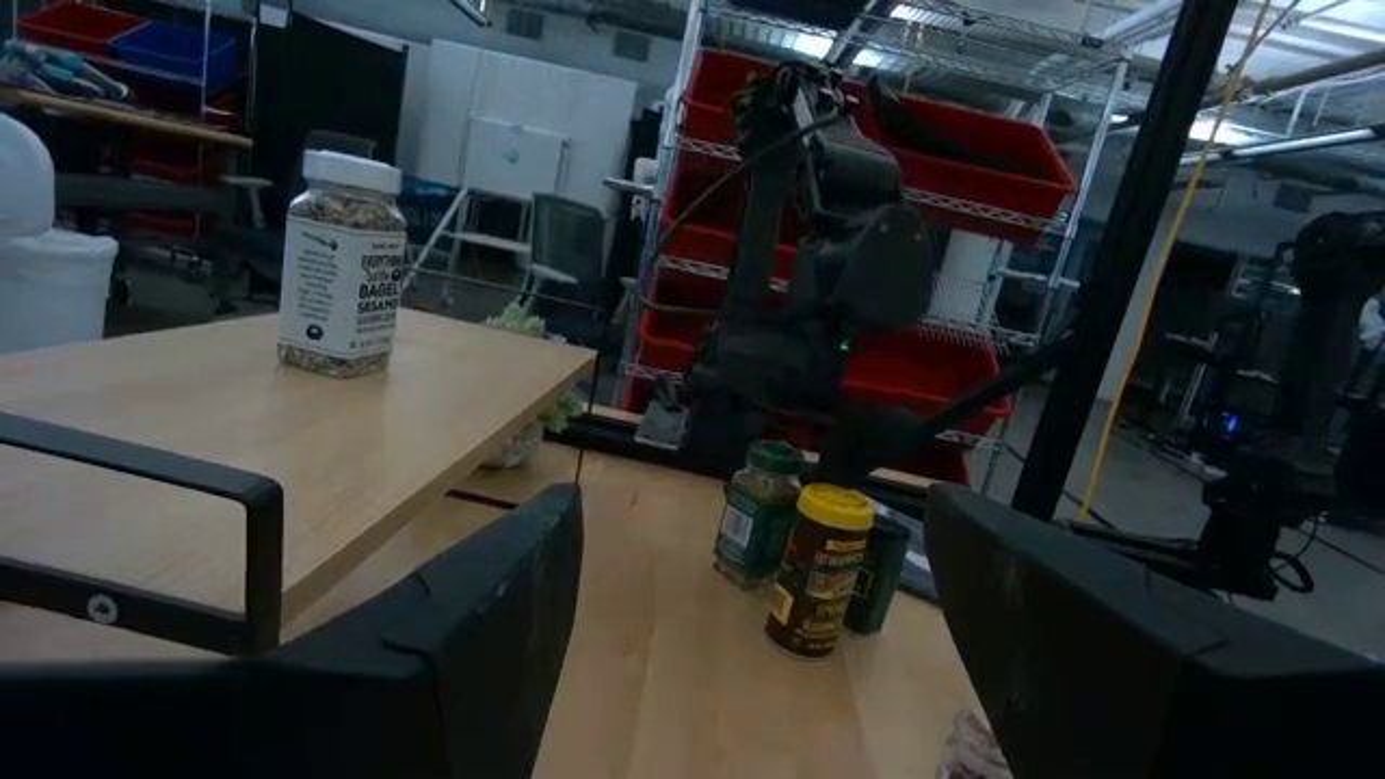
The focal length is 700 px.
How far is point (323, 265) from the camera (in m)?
0.322
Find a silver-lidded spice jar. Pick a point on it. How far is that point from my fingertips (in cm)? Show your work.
Where the fingertips would meet: pixel (762, 520), depth ≈ 11.0 cm
Silver-lidded spice jar: pixel (343, 230), depth ≈ 32.1 cm
Forward = object depth − fingertip depth = 32.1 − 11.0 = 21.1 cm
Right of the fingertips ≈ -17.3 cm
Down from the fingertips ≈ -9.6 cm
Straight-line distance = √(forward² + right² + down²) = √(21.1² + (-17.3)² + (-9.6)²) = 28.9 cm
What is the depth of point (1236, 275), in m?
4.754
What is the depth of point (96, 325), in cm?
228.2
